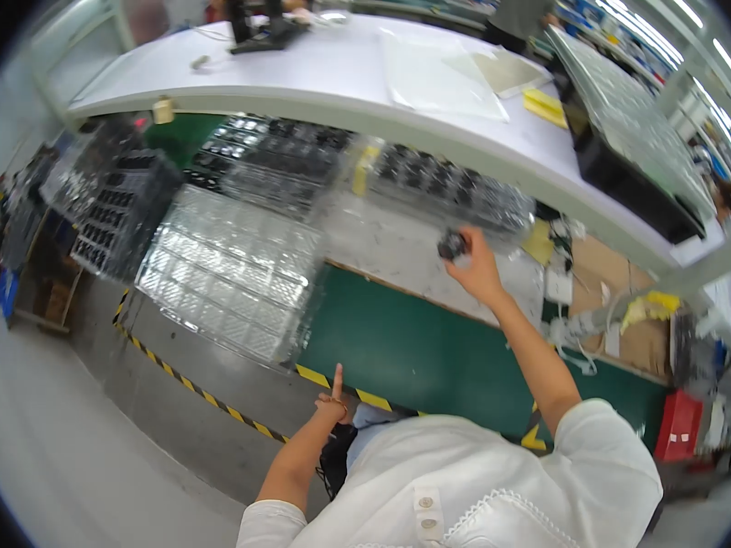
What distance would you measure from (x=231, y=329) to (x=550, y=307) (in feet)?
2.735

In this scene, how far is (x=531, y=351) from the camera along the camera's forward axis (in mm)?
344

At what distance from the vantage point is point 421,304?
66.9 centimetres

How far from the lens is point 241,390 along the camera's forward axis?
4.459ft

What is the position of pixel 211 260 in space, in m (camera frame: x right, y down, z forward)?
(-0.361, -0.034, 0.590)

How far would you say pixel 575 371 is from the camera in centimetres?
64.2

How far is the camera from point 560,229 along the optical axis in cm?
78.4

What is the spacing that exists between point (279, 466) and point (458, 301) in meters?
0.530

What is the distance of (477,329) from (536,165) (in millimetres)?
450

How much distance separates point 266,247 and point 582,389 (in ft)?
3.250

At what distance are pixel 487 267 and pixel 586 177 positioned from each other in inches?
8.30

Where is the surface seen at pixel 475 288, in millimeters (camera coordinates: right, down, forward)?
(170, 22, 415)

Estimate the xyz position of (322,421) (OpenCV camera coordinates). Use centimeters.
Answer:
(-7.9, 26.2, 44.8)

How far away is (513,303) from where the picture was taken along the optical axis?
40.0 cm

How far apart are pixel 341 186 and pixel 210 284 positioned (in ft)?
1.534

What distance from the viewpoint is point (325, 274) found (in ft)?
2.286

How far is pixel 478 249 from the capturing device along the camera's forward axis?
1.367 ft

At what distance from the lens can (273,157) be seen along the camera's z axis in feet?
2.327
